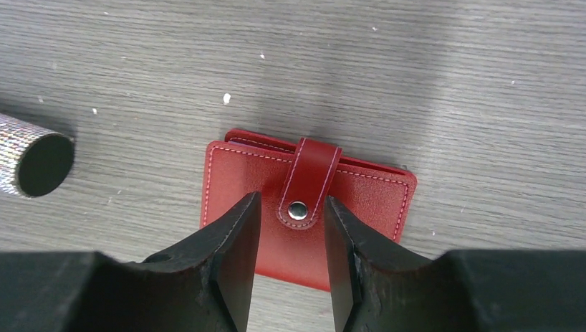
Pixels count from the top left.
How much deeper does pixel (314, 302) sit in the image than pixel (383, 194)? 3.8 cm
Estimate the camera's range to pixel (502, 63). 14.3 cm
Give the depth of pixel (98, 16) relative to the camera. 16.5 cm
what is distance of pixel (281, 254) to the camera 16.7 cm
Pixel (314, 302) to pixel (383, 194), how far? 8.6 cm
